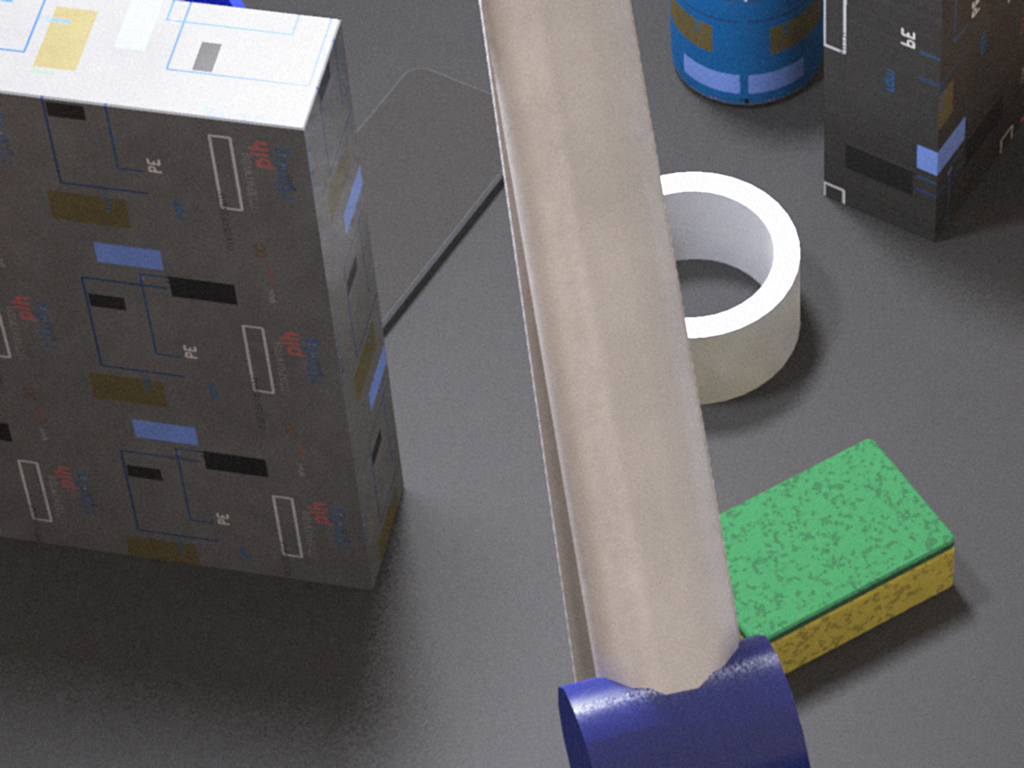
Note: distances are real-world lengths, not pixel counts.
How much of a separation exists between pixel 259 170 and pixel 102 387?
0.17 meters

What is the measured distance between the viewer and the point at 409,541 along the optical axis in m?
1.77

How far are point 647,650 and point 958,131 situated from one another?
68.5 centimetres

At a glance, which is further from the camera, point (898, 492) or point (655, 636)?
point (898, 492)

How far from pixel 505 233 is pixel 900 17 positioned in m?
0.23

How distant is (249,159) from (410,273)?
323 millimetres

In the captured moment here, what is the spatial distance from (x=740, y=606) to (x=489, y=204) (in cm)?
28.9

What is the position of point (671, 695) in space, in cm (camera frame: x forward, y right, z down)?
(118.7, 4.8, 9.3)

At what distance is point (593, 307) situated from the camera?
1.20 m

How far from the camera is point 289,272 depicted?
5.221 ft

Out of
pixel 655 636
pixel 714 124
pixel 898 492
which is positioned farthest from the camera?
pixel 714 124

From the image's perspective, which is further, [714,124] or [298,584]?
[714,124]

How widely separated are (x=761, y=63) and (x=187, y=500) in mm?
368

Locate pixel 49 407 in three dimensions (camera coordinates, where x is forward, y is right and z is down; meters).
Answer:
(1.700, -0.197, 0.010)

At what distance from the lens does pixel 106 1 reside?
61.81 inches

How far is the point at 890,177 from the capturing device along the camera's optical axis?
184.5cm

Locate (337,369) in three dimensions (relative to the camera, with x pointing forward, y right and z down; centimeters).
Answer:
(163.5, -7.2, -0.6)

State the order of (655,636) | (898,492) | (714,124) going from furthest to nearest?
1. (714,124)
2. (898,492)
3. (655,636)

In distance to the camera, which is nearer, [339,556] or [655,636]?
[655,636]

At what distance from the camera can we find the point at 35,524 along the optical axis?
177.2 centimetres

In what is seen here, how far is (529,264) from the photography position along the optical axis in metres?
1.22

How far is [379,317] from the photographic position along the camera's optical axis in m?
1.70

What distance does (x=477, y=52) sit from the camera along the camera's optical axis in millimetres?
1956
